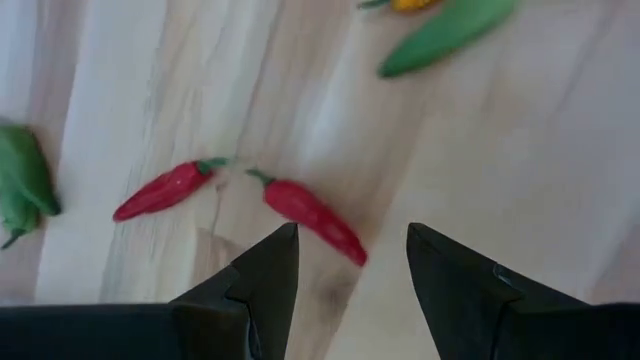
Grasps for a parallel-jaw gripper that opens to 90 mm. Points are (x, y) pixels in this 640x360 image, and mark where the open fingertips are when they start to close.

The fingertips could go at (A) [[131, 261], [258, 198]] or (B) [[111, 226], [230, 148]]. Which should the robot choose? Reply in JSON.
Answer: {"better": "B", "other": "misses"}

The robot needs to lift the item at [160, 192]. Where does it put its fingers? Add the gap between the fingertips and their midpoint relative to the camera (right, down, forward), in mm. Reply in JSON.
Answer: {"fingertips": [[150, 156], [183, 225]], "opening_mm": 38, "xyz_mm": [-78, 4, 162]}

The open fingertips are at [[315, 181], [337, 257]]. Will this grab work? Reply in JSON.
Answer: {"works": false, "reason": "slips"}

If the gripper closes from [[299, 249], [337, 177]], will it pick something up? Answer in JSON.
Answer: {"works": true}

